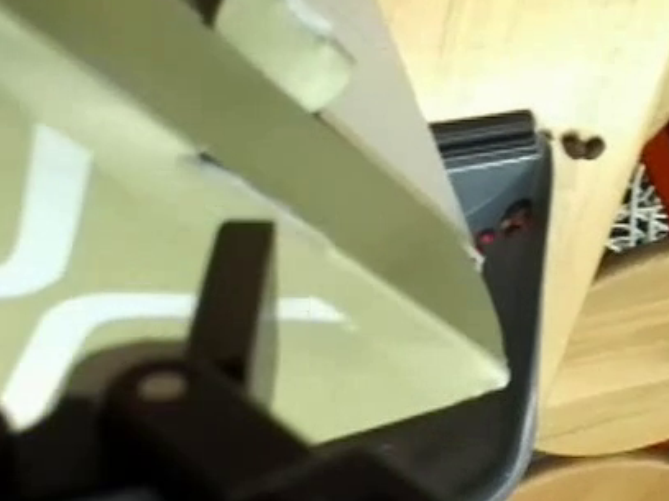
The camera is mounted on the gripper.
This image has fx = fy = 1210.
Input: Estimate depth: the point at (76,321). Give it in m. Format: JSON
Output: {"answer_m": 0.230}
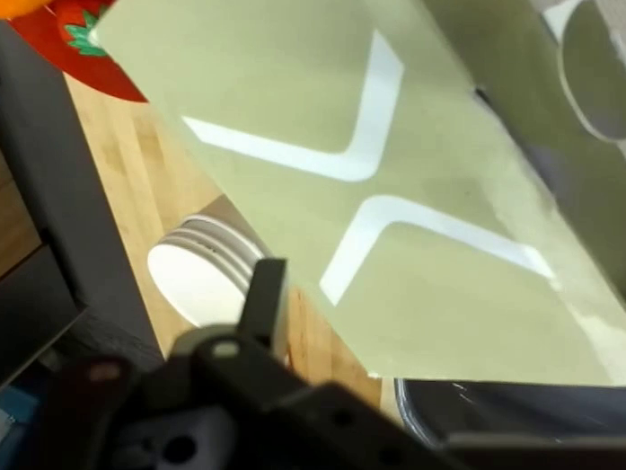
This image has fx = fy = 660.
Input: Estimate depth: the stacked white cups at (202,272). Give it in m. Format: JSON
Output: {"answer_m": 0.370}
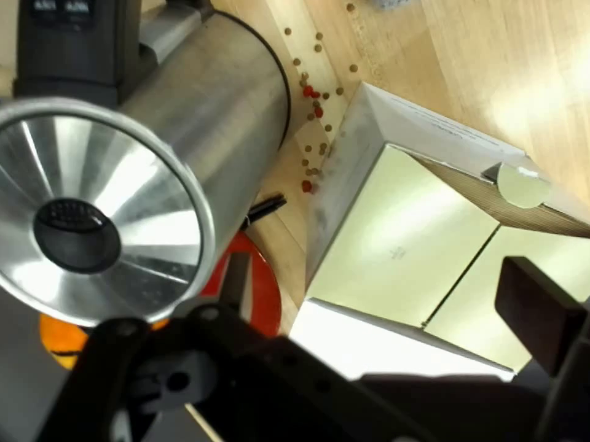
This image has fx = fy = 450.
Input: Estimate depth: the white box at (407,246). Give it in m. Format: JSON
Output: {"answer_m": 0.256}
